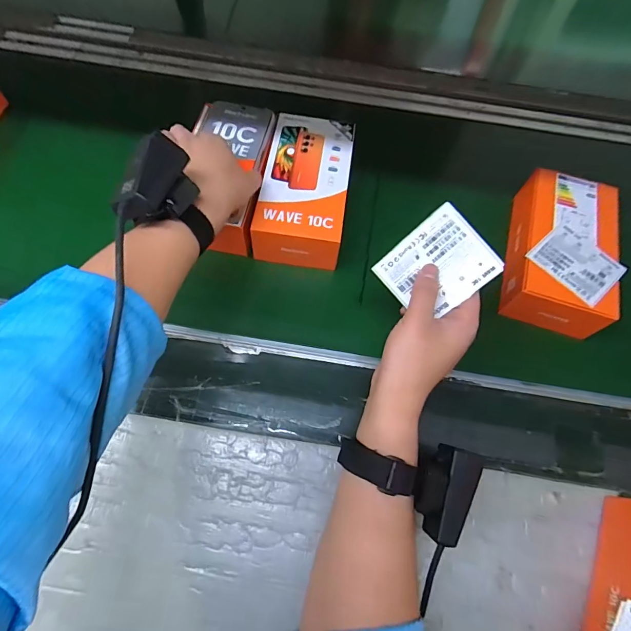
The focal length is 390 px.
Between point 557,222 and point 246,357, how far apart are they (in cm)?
38.3

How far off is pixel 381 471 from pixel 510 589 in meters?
0.177

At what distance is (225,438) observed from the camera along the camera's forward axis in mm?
375

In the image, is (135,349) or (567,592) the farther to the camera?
(567,592)

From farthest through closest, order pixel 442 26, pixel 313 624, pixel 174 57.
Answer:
pixel 442 26 > pixel 174 57 > pixel 313 624

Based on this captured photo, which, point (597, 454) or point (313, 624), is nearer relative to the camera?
point (313, 624)

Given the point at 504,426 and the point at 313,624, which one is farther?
the point at 504,426

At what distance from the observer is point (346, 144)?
0.487 m

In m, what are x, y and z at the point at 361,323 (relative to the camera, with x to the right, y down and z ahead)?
(0.055, 0.009, 0.464)

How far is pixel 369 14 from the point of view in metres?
1.987

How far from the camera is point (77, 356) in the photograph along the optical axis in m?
0.211

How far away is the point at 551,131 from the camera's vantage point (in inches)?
23.77

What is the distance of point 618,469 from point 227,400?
0.398m

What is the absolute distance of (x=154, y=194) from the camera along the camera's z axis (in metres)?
0.276

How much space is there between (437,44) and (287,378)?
7.428 ft

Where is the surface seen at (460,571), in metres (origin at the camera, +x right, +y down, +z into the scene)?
(0.128, 0.226, 0.346)

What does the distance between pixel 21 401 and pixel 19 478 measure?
34 millimetres

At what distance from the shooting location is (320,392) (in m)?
0.398

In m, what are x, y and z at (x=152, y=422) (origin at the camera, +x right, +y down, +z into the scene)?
(-0.155, 0.102, 0.374)

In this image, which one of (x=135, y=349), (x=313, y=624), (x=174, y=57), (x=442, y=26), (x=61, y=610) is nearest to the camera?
(x=135, y=349)

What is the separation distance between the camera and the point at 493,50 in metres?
2.233

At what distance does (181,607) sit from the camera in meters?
0.325

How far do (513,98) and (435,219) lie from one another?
0.455 metres
